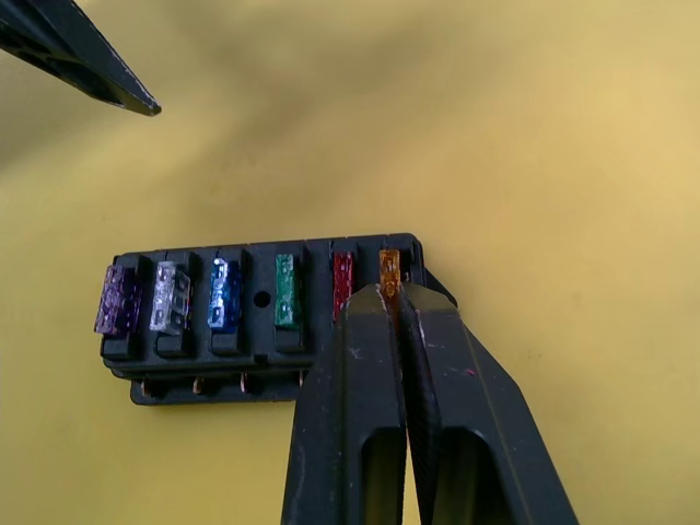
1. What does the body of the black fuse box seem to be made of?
Hard plastic
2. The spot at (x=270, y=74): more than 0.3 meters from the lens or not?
nope
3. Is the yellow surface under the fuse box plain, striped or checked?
Plain
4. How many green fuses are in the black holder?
There is one green fuse.
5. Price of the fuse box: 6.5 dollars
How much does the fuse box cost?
The fuse box costs 6.5 dollars.
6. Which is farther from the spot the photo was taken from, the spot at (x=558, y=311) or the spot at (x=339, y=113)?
spot at (x=339, y=113)
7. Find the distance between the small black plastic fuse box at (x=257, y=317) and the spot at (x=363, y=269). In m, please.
0.036
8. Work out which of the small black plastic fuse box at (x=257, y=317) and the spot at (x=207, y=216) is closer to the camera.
small black plastic fuse box at (x=257, y=317)
